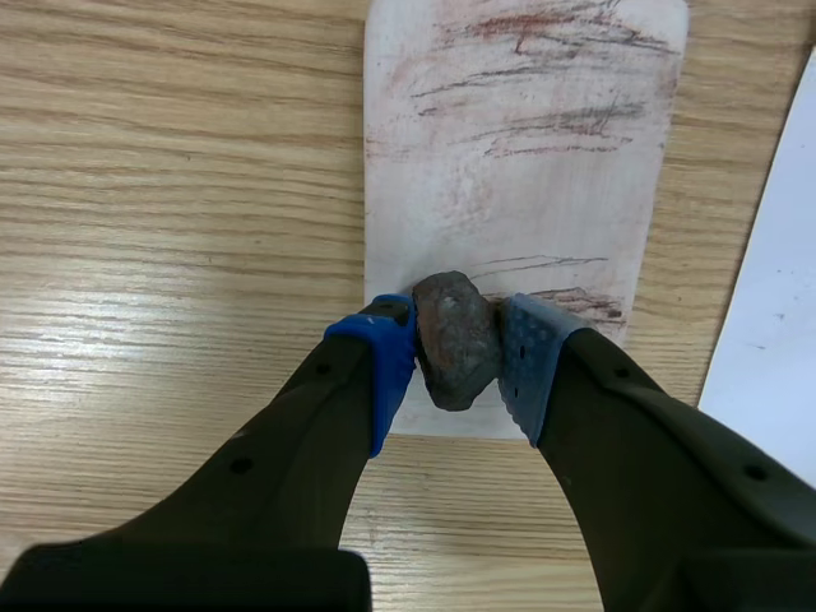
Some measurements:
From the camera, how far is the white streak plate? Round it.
4 inches
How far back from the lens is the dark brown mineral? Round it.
5 inches
